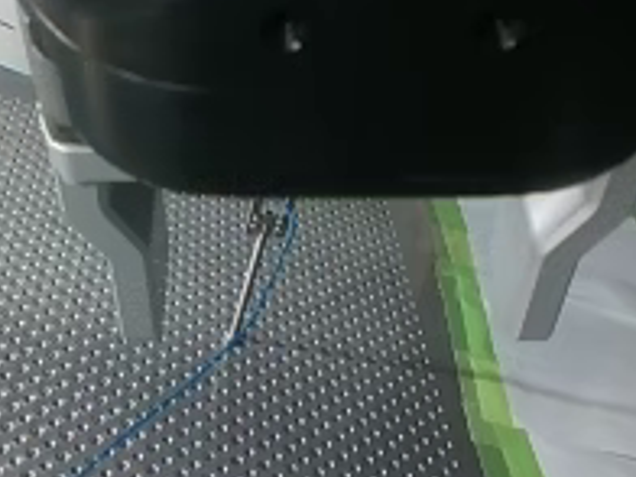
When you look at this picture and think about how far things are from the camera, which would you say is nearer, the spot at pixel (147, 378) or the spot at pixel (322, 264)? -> The spot at pixel (147, 378).
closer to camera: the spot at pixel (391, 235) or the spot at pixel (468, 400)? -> The spot at pixel (468, 400).
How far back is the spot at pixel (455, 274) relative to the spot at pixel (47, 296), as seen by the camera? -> 208 millimetres.
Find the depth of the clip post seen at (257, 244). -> 755 millimetres.
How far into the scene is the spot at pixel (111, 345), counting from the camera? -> 752 millimetres.
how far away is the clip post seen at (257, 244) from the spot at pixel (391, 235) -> 283 millimetres.
